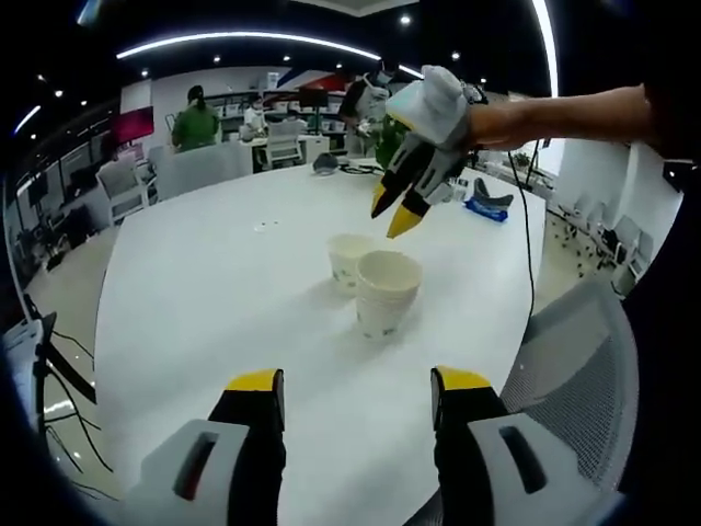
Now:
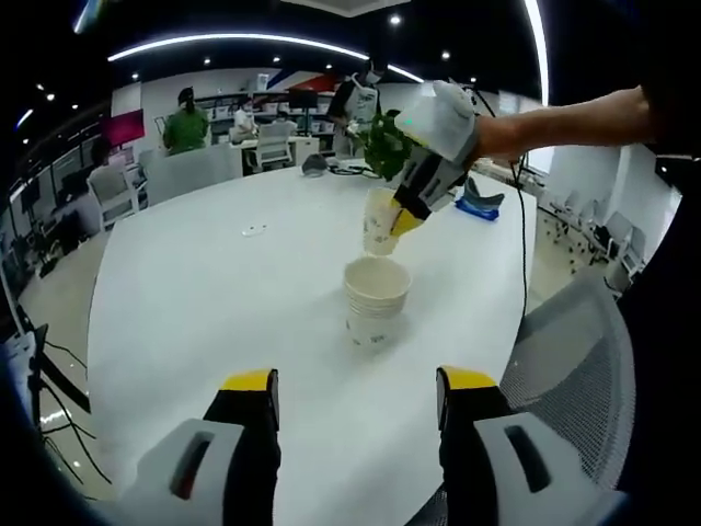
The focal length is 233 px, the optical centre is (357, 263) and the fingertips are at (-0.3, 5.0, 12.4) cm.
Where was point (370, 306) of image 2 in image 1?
[382, 297]
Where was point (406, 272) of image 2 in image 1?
[418, 265]
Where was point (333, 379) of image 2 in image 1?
[342, 373]
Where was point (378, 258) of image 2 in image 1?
[389, 251]
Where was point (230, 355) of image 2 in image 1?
[240, 350]
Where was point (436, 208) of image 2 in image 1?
[434, 201]
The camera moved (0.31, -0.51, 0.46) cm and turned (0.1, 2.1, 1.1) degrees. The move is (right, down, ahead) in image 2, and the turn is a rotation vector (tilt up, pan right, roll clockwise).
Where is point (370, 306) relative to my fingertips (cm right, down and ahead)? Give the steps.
Same point in image 1: (382, 297)
Lens distortion: small
Corrected for the turn = (382, 297) rotated by (-0.1, -2.1, -1.1) degrees = (374, 297)
Disparity in y = 297 - 306 = -9 px, too small to triangulate
Depth: about 23.5 cm
Right of the camera = (x - centre x) * depth / focal length = (370 - 357) * 23.5 / 233 = 1.3 cm
Down from the camera = (y - centre y) * depth / focal length = (306 - 263) * 23.5 / 233 = 4.3 cm
Offset = (right, down, depth) - fingertips = (1.3, 4.3, 23.5) - (-0.3, 5.0, 12.4) = (1.6, -0.7, 11.1) cm
Would closing now pinch that exact spot? no
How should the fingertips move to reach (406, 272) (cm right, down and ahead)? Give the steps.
Same point in image 1: (418, 265)
Lens distortion: small
Corrected for the turn = (418, 265) rotated by (-0.1, -2.1, -1.1) degrees = (409, 264)
Disparity in y = 264 - 272 = -8 px, too small to triangulate
Depth: about 26.5 cm
Right of the camera = (x - centre x) * depth / focal length = (406 - 357) * 26.5 / 233 = 5.6 cm
Down from the camera = (y - centre y) * depth / focal length = (272 - 263) * 26.5 / 233 = 1.0 cm
Offset = (right, down, depth) - fingertips = (5.6, 1.0, 26.5) - (-0.3, 5.0, 12.4) = (5.9, -4.0, 14.1) cm
Would closing now pinch that exact spot? no
